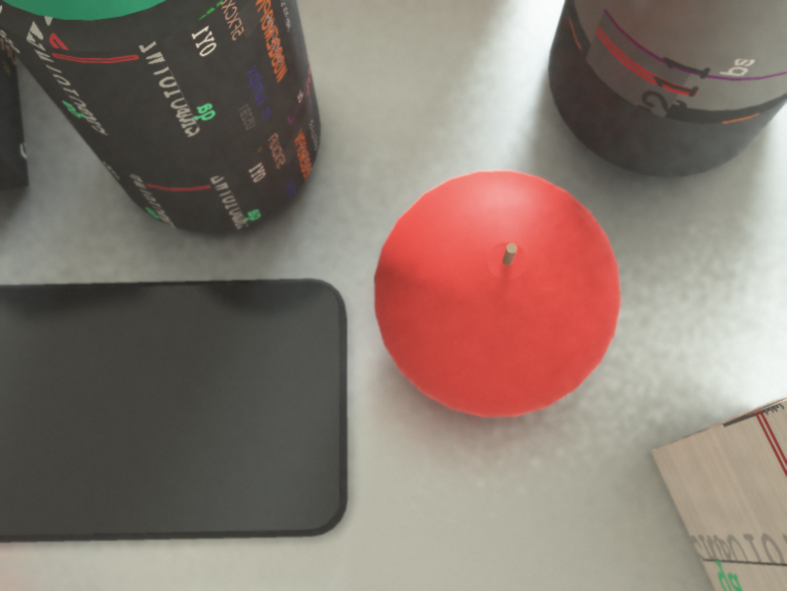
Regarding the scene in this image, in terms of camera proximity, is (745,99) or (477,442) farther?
(477,442)

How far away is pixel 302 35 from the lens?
24.7 cm

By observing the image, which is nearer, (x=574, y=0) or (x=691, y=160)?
(x=574, y=0)

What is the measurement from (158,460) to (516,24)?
0.608 feet

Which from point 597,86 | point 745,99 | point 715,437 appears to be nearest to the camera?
point 715,437

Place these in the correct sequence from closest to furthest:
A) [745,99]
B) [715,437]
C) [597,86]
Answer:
[715,437], [745,99], [597,86]

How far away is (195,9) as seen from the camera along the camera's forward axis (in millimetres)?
184

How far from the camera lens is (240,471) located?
270 millimetres

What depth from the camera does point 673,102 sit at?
0.832 ft

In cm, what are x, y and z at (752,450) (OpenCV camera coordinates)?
(7.9, 3.4, 20.3)

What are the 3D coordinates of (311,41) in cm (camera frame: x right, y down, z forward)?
(-2.8, -8.7, 31.5)

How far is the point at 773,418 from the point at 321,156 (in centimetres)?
17.0

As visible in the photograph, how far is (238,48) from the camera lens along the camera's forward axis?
204 millimetres

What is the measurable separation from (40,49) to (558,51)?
0.537 feet

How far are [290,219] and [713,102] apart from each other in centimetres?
13.2

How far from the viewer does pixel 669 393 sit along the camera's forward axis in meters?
0.28

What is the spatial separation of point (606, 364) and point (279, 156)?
0.12 meters

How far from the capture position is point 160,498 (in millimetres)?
268

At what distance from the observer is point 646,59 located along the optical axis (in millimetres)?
242

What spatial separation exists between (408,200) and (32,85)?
5.27 inches

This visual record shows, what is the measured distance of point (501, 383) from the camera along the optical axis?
233 mm

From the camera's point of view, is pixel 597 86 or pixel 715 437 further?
pixel 597 86

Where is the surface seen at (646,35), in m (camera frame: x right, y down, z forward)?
(0.064, -0.066, 0.234)
